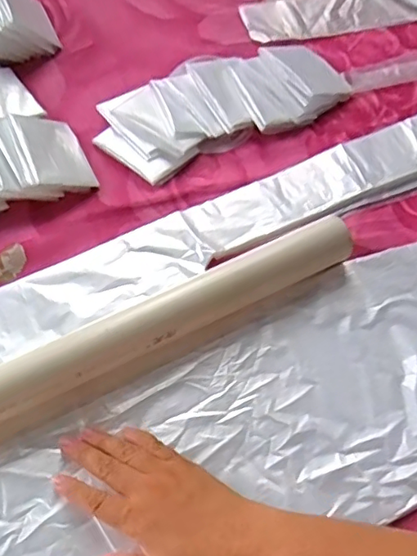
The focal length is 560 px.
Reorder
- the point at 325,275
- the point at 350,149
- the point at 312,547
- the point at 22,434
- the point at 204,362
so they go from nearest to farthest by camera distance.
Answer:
the point at 312,547
the point at 22,434
the point at 204,362
the point at 325,275
the point at 350,149

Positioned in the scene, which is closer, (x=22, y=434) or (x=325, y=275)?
(x=22, y=434)

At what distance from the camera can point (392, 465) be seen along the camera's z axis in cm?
40.8

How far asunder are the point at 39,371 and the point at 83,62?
0.365 m

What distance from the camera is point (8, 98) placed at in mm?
557

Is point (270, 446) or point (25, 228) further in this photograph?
point (25, 228)

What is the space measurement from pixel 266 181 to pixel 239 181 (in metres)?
0.025

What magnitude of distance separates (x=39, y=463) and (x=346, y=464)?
0.225 metres

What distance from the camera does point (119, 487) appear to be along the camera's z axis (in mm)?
362

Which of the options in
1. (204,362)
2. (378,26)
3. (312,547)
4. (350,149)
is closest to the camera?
(312,547)

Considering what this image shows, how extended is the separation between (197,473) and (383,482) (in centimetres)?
13.8

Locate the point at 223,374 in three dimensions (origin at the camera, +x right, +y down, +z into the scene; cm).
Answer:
(1.2, 7.7, 43.6)

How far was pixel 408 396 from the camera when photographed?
0.439 m

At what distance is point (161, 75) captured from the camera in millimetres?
606

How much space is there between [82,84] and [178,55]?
0.106 m

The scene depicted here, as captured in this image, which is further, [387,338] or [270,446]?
[387,338]

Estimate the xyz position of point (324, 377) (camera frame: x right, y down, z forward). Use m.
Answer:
(0.090, 0.079, 0.442)

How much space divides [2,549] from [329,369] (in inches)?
11.05

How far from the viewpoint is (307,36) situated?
0.649m

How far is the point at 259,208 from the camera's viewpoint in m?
0.522

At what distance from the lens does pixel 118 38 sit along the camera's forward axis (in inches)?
24.89

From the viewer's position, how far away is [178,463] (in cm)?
37.3

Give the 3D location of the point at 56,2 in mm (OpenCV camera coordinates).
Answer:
(-170, -296, 650)
